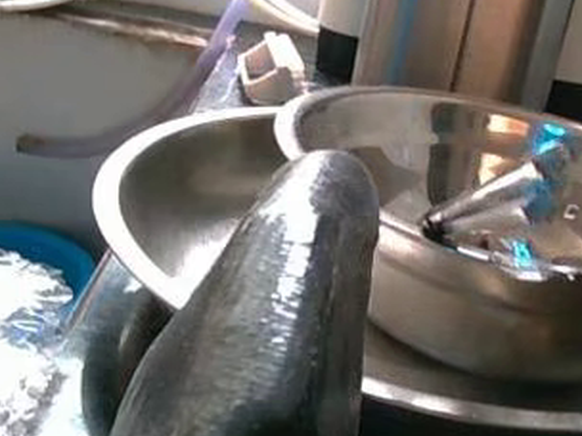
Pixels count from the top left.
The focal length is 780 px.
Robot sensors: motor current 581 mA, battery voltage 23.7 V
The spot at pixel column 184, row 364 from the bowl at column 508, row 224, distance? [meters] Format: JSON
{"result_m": 0.186}
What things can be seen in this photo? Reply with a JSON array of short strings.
["metal bowls", "dark shiny rounded object in the foreground", "translucent tube", "small white plastic piece", "blue rounded container", "crinkled shiny silvery-white material"]
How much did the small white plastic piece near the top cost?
Can't tell from the photo.
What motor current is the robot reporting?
581 mA
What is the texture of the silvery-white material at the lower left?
Crinkled and shiny
